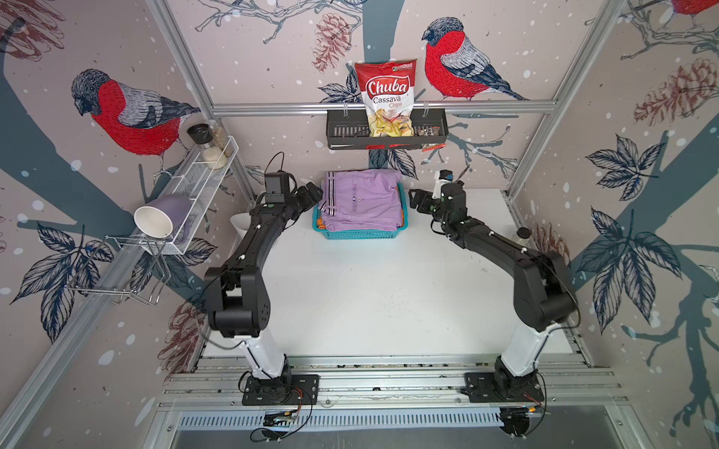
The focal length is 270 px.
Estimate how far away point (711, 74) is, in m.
0.536
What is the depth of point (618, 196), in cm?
73.6
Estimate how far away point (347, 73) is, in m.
0.893
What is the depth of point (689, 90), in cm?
57.2
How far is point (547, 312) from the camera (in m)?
0.492
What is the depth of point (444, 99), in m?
0.974
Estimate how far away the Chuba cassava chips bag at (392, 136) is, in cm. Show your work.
Endpoints: (370, 136), (413, 135)
Physical span ≈ 13.9 cm
Span in pixels = sqrt((413 - 370)^2 + (136 - 135)^2) = 43 px
Distance from the camera = focal length * physical span / span in pixels = 270 * 13.9 / 43 = 87.3 cm
